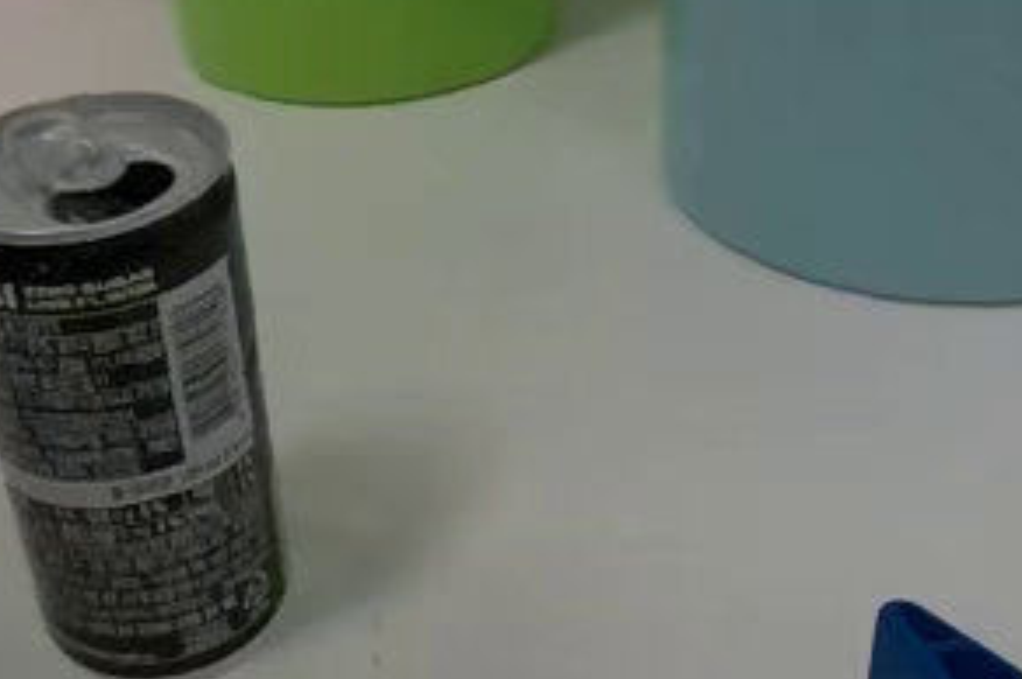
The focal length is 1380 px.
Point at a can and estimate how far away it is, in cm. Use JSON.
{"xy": [110, 393], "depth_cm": 23.1}
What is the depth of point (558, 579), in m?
0.286
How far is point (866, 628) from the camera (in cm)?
26.8
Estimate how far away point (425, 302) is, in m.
0.375
